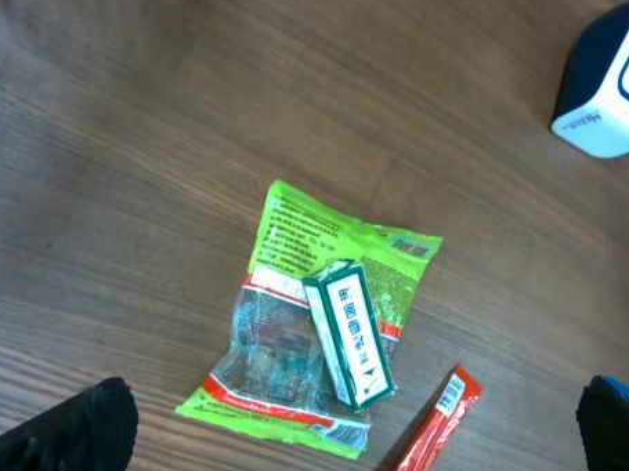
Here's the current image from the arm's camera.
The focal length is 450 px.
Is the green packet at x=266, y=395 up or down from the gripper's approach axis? down
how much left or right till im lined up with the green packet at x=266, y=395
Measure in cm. 5.9 left
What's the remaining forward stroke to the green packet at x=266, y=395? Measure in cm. 14.0
